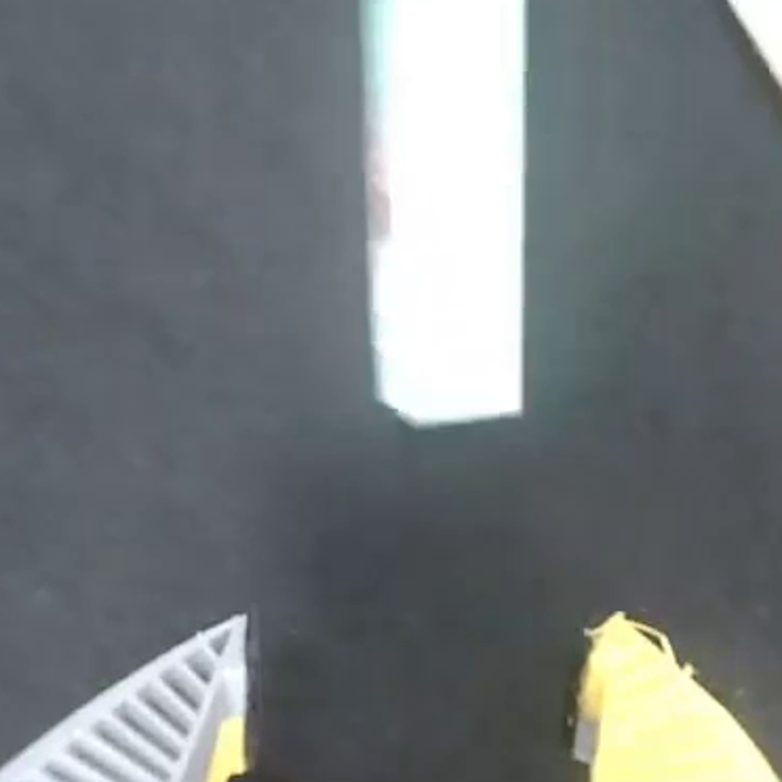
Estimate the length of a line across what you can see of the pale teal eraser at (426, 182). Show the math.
True size ≈ 2.2 cm
Endpoints: (367, 182), (523, 182)
Size in the image = 523 - 367 = 156 px
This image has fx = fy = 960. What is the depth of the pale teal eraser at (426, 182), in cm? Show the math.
Distance = focal length · true size / size in the image = 960 · 2.2 / 156 = 13.5 cm
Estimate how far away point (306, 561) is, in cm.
14.9
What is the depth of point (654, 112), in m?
0.141
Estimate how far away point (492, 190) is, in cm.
13.3
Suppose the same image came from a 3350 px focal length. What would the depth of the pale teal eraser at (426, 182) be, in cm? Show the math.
Distance = focal length · true size / size in the image = 3350 · 2.2 / 156 = 47.2 cm
